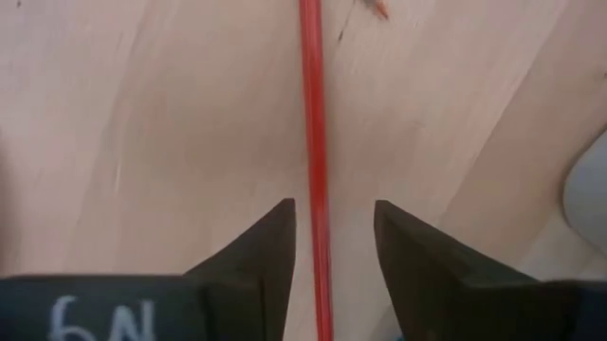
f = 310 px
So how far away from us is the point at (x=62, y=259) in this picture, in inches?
The depth is 5.0 in.

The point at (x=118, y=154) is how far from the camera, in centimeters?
I'd estimate 11.8 cm.

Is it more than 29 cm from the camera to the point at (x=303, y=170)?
No.

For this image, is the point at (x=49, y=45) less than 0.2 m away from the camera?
Yes.

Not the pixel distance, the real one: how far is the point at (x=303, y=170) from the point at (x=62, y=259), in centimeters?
Close to 10.7 cm.

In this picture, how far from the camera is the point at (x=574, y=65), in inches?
Roughly 4.9 in from the viewpoint.

